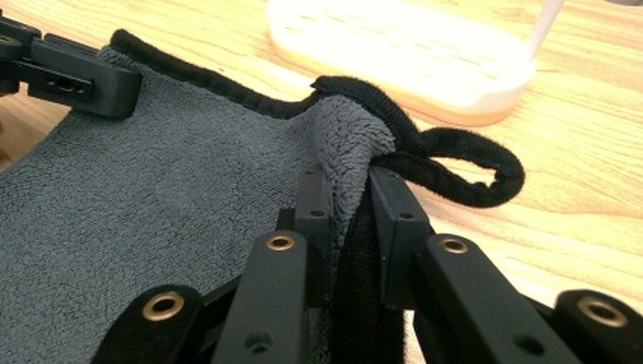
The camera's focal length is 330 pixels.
distance the spot at (72, 70) and the spot at (202, 213)
I need it in inches.
Answer:
3.1 in.
In the actual world, the spot at (182, 156) is how far from the spot at (378, 128), in inches?
Answer:
3.6 in.
Between the spot at (637, 188) and the spot at (23, 97), what's the distance, in inches?
Answer:
13.3 in.
How far does the camera sit from the spot at (179, 120), in inches?
Answer:
6.3 in.
Determine whether the spot at (72, 70) is located at a distance greater than 7 in from the camera. Yes or no?
Answer:
No.
